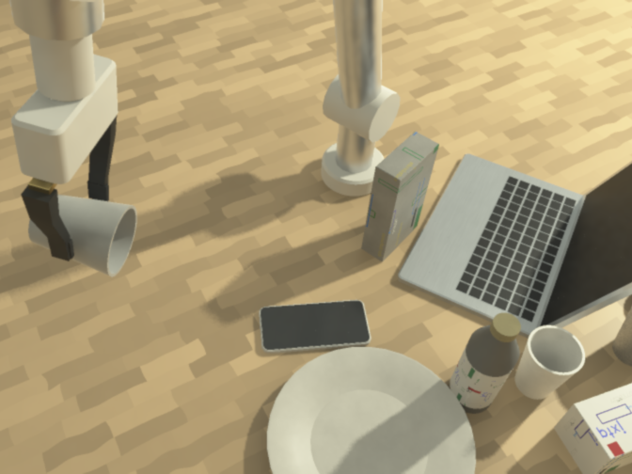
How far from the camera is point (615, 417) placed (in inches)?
29.31

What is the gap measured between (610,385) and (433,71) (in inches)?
26.99

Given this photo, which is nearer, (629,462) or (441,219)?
(629,462)

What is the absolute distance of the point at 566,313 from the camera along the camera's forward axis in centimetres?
83.1

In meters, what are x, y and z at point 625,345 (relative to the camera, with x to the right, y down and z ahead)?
(0.406, 0.142, 0.847)

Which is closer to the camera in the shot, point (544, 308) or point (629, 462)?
point (629, 462)

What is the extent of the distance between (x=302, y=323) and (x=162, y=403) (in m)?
0.213

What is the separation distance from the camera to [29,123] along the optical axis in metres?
0.446

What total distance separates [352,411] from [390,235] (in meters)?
0.258

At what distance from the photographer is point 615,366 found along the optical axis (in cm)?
86.6

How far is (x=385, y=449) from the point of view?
2.530 feet

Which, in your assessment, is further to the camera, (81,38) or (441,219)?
(441,219)

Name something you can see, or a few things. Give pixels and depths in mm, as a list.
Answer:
- laptop (542, 240): 984 mm
- box (398, 195): 845 mm
- cup (95, 231): 566 mm

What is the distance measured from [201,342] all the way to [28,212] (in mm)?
401

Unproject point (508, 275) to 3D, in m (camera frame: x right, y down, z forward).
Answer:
(0.281, 0.056, 0.938)

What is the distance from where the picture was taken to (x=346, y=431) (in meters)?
0.782

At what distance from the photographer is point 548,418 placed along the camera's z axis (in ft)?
2.669

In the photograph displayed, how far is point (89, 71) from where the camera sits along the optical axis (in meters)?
0.464
